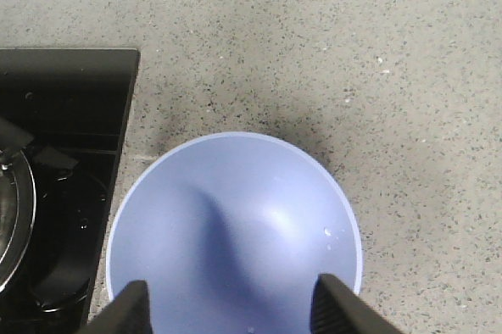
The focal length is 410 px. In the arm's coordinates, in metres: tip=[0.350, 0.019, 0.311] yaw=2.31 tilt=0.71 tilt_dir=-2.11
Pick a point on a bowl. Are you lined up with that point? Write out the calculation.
Bowl: pixel (233, 222)
Where the gripper would land if lowered straight down: (293, 316)
Offset right in the picture ≈ -0.041 m
Offset up in the picture ≈ 0.068 m
Picture right, in the arm's axes = (cos(yaw), sin(yaw)) = (cos(2.31), sin(2.31)) = (-0.674, 0.739)
Picture up, in the arm's axes = (-sin(yaw), cos(yaw)) = (-0.739, -0.674)
Move = offset right * picture right + offset up * picture up = -0.041 * (-0.674, 0.739) + 0.068 * (-0.739, -0.674) = (-0.023, -0.076) m
Goal = tip + move = (0.350, 0.019) + (-0.023, -0.076) = (0.327, -0.057) m
Distance to move = sqrt((-0.023)^2 + (-0.076)^2) = 0.079 m
Lined up (within 0.02 m)? 0.079 >= 0.02, so no
